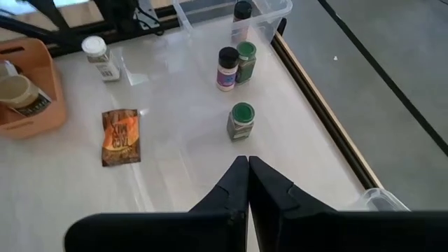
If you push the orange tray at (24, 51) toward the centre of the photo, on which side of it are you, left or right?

left

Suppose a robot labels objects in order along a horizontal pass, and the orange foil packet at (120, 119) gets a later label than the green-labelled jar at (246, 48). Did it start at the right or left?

right

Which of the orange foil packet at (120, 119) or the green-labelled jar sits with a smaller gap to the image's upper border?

the green-labelled jar

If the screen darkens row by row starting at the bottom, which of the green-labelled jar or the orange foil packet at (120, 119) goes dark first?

the orange foil packet

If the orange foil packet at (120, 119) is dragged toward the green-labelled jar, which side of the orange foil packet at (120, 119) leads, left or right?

right

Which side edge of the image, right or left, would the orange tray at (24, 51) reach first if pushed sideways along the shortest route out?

left

